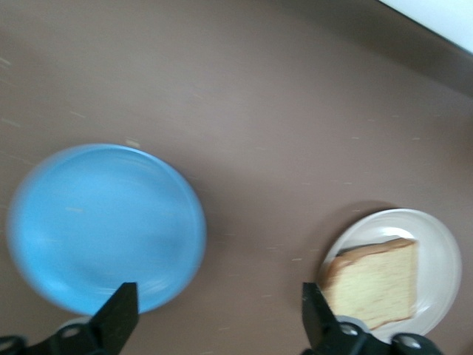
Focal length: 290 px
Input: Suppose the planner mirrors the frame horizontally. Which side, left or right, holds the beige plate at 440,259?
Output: left
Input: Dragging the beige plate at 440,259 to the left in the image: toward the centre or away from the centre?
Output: toward the centre
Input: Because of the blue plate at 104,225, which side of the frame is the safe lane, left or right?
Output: right
